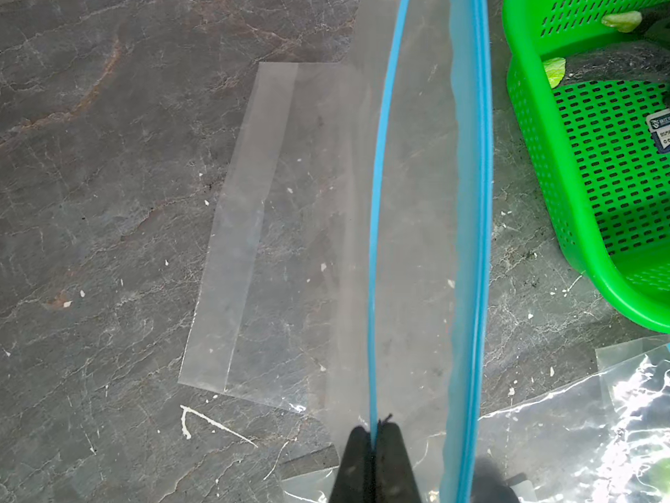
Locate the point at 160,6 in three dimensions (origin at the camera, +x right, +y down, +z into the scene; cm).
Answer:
(-15.9, -21.3, 35.8)

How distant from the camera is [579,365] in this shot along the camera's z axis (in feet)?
0.94

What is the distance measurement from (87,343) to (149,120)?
18.5cm

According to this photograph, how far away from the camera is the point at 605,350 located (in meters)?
0.27

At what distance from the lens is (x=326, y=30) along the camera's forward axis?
13.35 inches

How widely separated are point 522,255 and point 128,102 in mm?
370

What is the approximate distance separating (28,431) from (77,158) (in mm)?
214

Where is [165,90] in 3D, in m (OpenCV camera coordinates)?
(-0.149, -0.136, 0.349)

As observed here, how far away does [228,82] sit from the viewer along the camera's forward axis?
34.3 cm

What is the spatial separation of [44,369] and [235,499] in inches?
7.31

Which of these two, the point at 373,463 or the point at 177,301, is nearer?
the point at 373,463

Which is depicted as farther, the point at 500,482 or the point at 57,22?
the point at 57,22

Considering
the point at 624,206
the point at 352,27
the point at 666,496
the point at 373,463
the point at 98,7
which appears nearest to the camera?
the point at 373,463

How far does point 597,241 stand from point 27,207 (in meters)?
0.44

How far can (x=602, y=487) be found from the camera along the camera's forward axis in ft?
0.88

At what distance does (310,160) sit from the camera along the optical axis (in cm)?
32.7

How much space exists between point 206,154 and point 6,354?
223mm

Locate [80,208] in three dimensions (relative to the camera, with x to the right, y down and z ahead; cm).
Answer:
(-21.6, -3.5, 34.5)

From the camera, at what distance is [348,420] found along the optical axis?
0.986 ft

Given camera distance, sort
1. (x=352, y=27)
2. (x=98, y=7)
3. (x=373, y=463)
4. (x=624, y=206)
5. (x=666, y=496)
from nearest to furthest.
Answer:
(x=373, y=463)
(x=666, y=496)
(x=624, y=206)
(x=352, y=27)
(x=98, y=7)

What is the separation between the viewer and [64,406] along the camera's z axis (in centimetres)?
32.8

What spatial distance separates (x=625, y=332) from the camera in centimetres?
28.4
